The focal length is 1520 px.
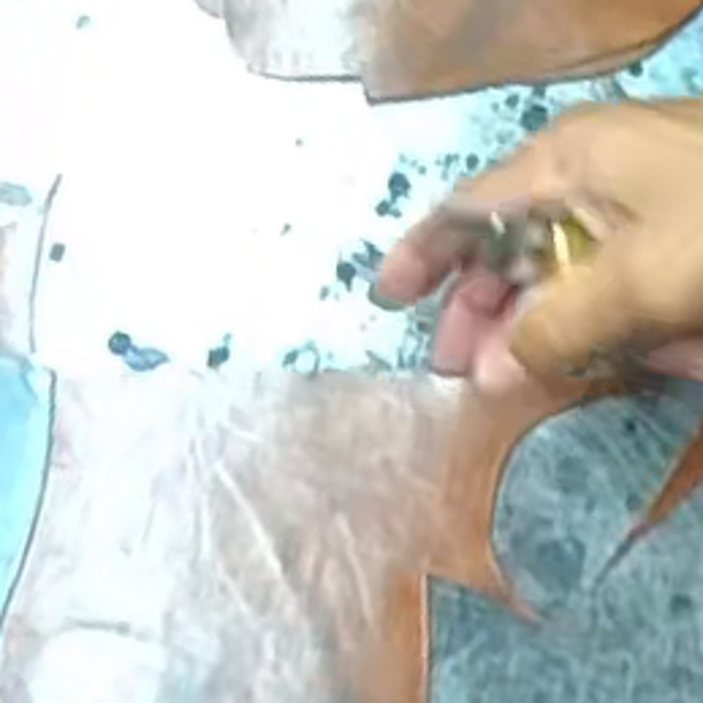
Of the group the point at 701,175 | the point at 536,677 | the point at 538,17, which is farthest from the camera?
the point at 538,17

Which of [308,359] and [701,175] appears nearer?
[701,175]

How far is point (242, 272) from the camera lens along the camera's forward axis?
48.0 centimetres

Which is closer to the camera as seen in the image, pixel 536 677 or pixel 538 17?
pixel 536 677

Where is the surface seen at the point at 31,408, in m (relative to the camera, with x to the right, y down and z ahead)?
(-0.097, 0.017, 0.472)

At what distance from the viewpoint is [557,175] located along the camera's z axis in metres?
0.39

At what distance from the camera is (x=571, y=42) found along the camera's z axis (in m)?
0.48

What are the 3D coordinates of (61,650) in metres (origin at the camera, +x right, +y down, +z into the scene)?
(-0.083, 0.086, 0.452)

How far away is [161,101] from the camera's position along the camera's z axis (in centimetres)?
50.1

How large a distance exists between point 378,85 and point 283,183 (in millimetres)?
45

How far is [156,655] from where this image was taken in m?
0.45

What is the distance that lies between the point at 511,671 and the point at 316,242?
0.471 feet

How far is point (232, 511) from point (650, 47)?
19.7 cm

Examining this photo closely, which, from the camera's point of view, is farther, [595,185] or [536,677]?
[536,677]

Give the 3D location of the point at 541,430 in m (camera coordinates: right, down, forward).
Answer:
(0.057, 0.023, 0.456)

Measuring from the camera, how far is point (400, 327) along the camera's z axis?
1.536 feet

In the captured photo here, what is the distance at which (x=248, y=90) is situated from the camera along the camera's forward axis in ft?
1.63

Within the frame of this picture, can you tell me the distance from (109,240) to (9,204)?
0.118 ft

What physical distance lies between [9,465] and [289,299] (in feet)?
0.32

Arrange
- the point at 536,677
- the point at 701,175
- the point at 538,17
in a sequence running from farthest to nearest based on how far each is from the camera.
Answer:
the point at 538,17 → the point at 536,677 → the point at 701,175

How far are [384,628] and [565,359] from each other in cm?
10.6

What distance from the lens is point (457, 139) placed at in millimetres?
484

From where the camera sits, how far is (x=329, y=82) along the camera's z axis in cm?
49.2
